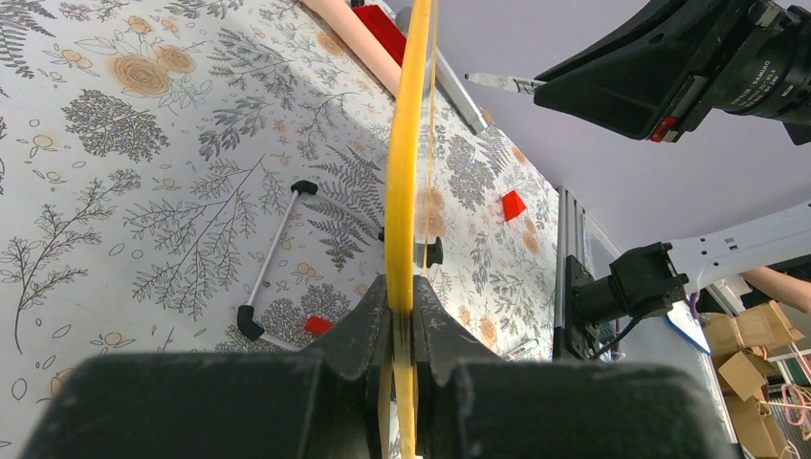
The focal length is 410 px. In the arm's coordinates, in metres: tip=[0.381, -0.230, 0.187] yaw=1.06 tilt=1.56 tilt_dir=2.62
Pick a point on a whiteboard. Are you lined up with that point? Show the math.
Whiteboard: at (405, 143)
Going straight down, the gripper lands at: (229, 401)
Gap right in the picture ≈ -0.039 m (as if seen from straight overhead; perspective puts the point's pixel right of the landing spot)
Gap up in the picture ≈ -0.001 m
Picture right, in the arm's axes = (cos(yaw), sin(yaw)) = (cos(1.06), sin(1.06)) = (0.489, 0.872)
Picture up, in the arm's axes = (-sin(yaw), cos(yaw)) = (-0.872, 0.489)
Move = gap right × picture right + gap up × picture up = -0.039 × (0.489, 0.872) + (-0.001) × (-0.872, 0.489) = (-0.018, -0.034) m
New position = tip + move = (0.381, -0.230) + (-0.018, -0.034) = (0.363, -0.264) m
Length of the move = √((-0.018)² + (-0.034)²) = 0.038 m
Lined up (within 0.02 m)? 0.038 ≥ 0.02, so no
